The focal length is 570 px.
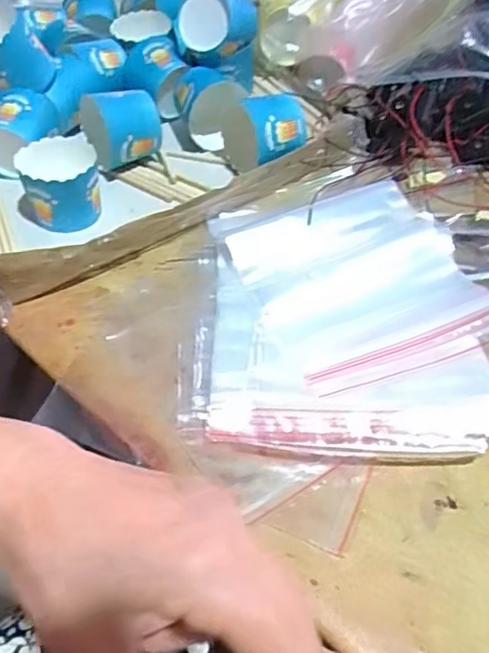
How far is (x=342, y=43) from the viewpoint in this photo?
1.640ft

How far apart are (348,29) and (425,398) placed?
345 millimetres

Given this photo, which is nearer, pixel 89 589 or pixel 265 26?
pixel 89 589

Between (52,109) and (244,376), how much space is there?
0.977 feet

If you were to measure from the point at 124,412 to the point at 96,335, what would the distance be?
0.208ft

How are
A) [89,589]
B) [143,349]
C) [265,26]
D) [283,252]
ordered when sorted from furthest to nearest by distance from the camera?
[265,26]
[283,252]
[143,349]
[89,589]

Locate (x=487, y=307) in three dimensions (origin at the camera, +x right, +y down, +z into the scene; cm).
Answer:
(14.6, -1.1, 34.8)

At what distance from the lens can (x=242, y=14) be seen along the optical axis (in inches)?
19.15

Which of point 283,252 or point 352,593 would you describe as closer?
point 352,593

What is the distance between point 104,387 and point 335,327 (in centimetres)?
14.5

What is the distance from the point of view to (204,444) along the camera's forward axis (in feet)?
1.02

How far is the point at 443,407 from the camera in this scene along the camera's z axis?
306mm

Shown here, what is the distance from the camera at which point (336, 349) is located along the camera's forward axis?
339 millimetres

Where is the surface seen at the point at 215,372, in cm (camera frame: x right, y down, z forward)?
(-1.7, 2.8, 34.0)

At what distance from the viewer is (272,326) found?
0.36 meters

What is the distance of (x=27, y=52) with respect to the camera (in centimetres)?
45.0

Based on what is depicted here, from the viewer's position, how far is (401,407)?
30.6 cm

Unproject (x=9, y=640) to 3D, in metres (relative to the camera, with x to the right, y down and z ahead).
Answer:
(-0.173, 0.231, 0.411)

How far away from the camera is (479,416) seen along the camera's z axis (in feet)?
0.99

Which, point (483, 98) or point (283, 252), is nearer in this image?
point (283, 252)

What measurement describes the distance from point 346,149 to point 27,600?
1.348ft

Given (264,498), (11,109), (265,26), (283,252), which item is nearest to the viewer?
(264,498)

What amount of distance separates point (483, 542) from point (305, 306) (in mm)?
167
